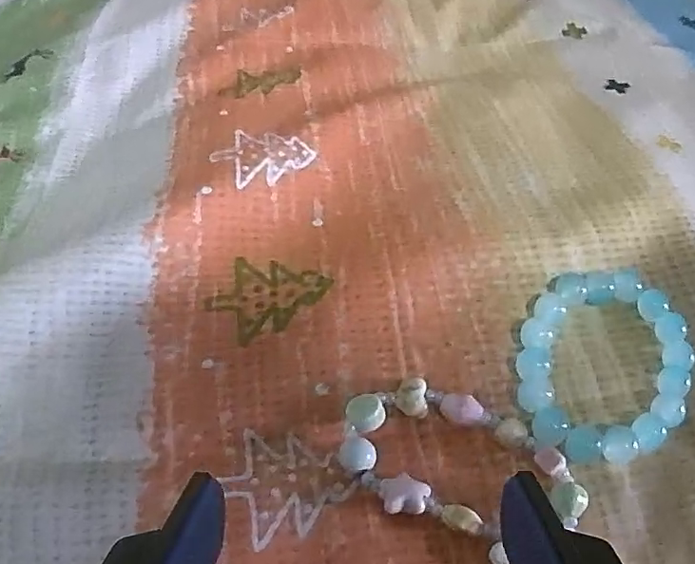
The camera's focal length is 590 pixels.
Input: By what amount is the spot at pixel (11, 300) deeper than the spot at pixel (39, 551)?
Output: 55 mm
Input: Camera-to-spot at pixel (536, 183) range?
Output: 227 mm
Input: Assess if the spot at pixel (431, 149) is at a larger distance from the camera than the spot at pixel (597, 250).
Output: Yes
